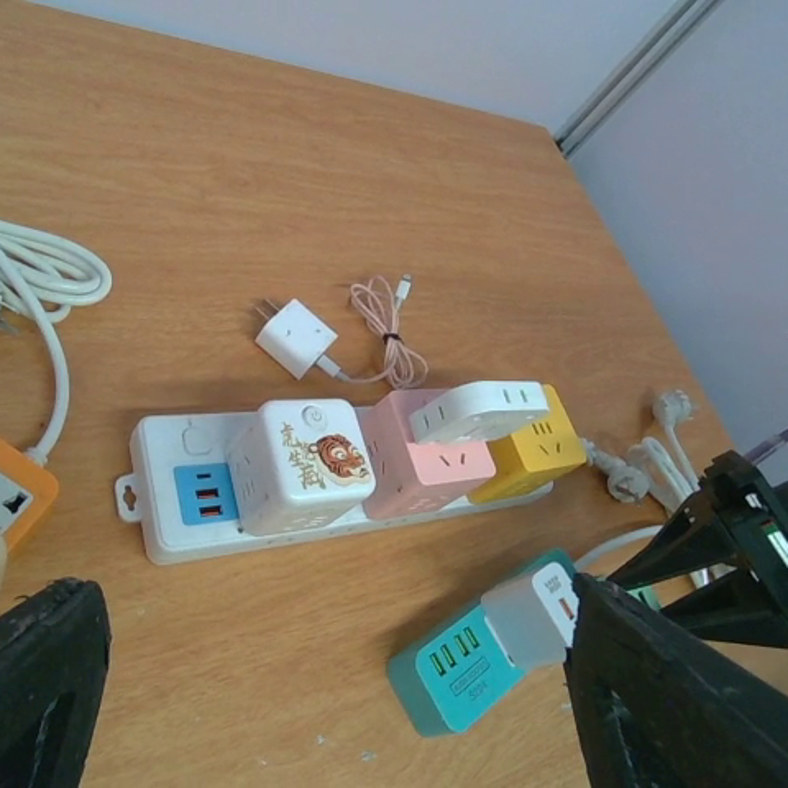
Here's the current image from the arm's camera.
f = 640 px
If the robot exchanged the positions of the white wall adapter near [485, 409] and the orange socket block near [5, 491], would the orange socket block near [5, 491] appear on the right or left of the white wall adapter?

right

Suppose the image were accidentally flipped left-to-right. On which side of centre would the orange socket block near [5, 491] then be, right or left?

right

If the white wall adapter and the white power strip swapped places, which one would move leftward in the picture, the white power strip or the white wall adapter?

the white wall adapter

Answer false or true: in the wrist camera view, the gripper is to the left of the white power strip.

false

